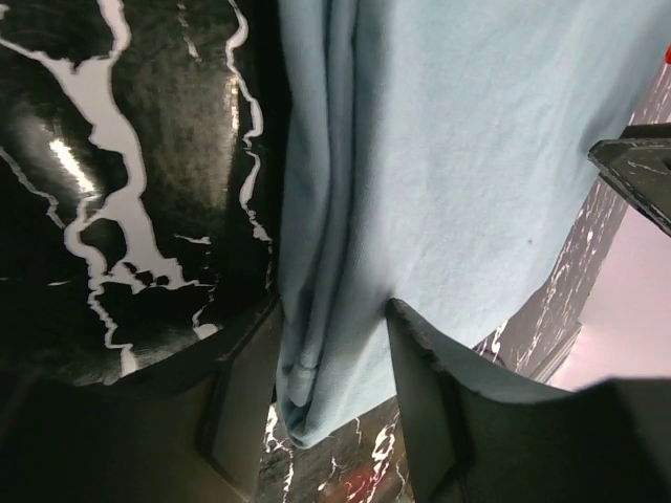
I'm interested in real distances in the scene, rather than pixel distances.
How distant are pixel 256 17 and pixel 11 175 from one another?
0.07 m

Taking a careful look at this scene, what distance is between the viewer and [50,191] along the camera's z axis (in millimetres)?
88

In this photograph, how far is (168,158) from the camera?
103 mm

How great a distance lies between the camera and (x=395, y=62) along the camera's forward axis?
0.11m

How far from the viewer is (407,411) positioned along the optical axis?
10.9 cm

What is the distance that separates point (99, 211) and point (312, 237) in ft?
0.19

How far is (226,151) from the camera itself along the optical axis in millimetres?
114

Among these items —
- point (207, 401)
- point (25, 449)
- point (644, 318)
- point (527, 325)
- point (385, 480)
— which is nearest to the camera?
point (25, 449)

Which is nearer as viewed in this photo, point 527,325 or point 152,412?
point 152,412

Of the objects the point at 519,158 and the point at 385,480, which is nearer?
the point at 519,158

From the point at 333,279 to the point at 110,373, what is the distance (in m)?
0.07

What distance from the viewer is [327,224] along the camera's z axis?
0.12 metres

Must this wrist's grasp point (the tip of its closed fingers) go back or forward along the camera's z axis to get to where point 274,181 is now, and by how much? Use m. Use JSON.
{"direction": "back", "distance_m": 0.020}

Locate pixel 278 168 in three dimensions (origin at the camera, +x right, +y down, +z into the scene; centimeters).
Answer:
(-1.8, -2.7, 12.9)

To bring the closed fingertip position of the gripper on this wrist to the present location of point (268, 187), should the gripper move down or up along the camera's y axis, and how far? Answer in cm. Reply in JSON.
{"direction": "up", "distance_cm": 4.1}

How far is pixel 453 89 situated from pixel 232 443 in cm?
12.5

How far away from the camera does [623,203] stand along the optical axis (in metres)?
0.58

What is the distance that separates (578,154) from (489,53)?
0.13 metres

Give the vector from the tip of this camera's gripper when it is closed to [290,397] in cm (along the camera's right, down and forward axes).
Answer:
(-1.6, 3.6, 0.8)

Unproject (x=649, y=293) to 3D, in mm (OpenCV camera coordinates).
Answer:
(533, 66, 690)

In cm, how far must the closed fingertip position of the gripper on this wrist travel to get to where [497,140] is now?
9.7

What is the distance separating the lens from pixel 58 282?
0.10 metres

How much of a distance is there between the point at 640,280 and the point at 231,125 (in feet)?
2.62

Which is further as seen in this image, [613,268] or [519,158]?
[613,268]

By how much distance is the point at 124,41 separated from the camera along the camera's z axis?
0.283ft

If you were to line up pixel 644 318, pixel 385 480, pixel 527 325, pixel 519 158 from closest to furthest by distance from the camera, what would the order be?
pixel 519 158 → pixel 385 480 → pixel 527 325 → pixel 644 318

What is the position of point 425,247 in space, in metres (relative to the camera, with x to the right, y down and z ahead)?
(0.034, -0.003, 0.160)
